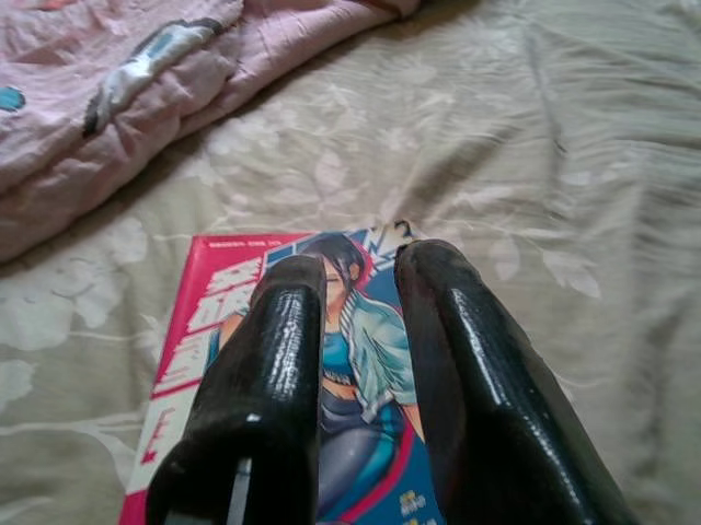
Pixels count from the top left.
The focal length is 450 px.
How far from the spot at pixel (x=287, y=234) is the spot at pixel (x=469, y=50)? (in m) ~0.264 meters
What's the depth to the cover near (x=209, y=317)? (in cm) ~22.2 centimeters
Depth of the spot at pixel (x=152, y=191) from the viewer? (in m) ~0.291 meters
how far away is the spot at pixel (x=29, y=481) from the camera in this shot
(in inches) ~7.4 inches
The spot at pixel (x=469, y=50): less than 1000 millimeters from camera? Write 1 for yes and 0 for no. 1
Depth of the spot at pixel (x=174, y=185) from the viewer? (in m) ~0.296 meters
